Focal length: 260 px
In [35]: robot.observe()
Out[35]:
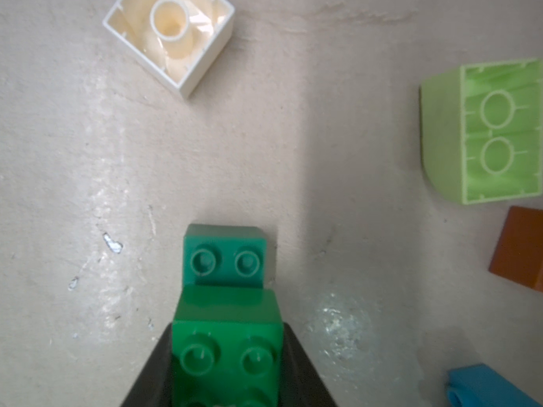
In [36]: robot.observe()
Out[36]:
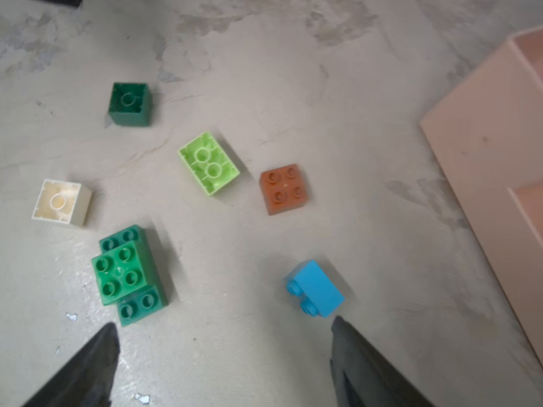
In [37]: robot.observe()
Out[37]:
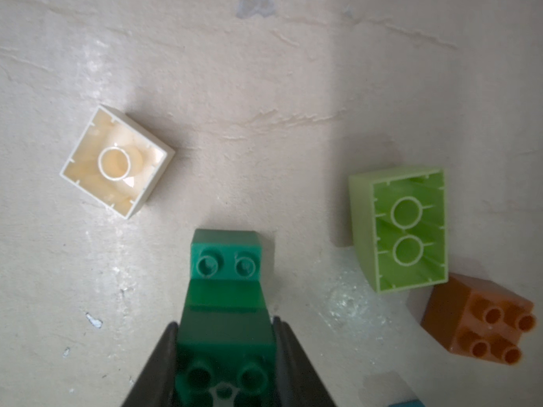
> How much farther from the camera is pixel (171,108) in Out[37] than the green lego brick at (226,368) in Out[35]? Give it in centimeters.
3.2
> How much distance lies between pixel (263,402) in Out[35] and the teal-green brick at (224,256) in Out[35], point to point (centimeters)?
4.3
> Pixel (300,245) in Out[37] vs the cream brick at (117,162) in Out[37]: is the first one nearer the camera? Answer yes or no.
no
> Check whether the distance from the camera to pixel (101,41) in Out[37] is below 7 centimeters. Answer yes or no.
no
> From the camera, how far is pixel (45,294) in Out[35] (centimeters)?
10.2
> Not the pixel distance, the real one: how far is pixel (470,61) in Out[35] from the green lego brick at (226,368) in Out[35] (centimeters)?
15.6
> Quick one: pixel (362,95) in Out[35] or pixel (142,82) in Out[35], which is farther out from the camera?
pixel (362,95) in Out[35]
